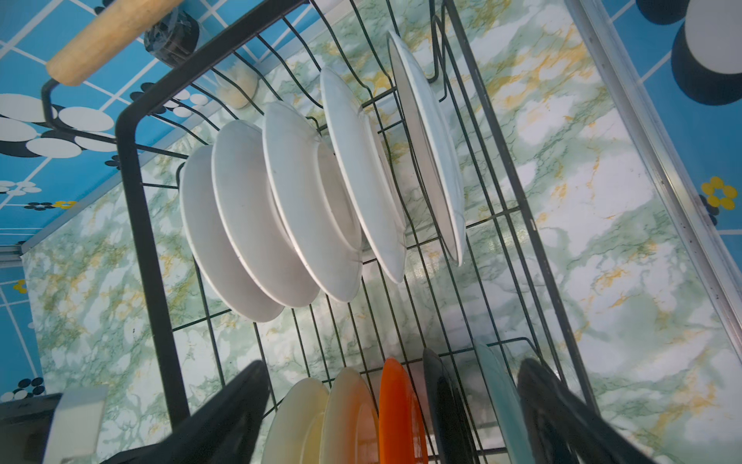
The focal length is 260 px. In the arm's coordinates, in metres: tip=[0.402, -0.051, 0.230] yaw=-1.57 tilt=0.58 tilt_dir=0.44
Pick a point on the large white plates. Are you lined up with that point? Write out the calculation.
Large white plates: at (280, 200)
Where the gripper would land: (436, 284)
Error right in the picture ~ -0.078 m
Error up in the picture ~ 0.069 m
Picture right, in the arm's axes = (cos(yaw), sin(yaw)) = (cos(-1.57), sin(-1.57)) = (0.001, -1.000)
Picture up, in the arm's axes = (-sin(yaw), cos(yaw)) = (1.000, 0.001)
Move = error right * picture right + error up * picture up = -0.078 * (0.001, -1.000) + 0.069 * (1.000, 0.001) = (0.069, 0.078) m
New position = tip + move = (0.402, -0.051) + (0.069, 0.078) = (0.471, 0.027) m
Distance to move = sqrt(0.069**2 + 0.078**2) = 0.104 m
Lined up (within 0.02 m)? 0.104 >= 0.02, so no
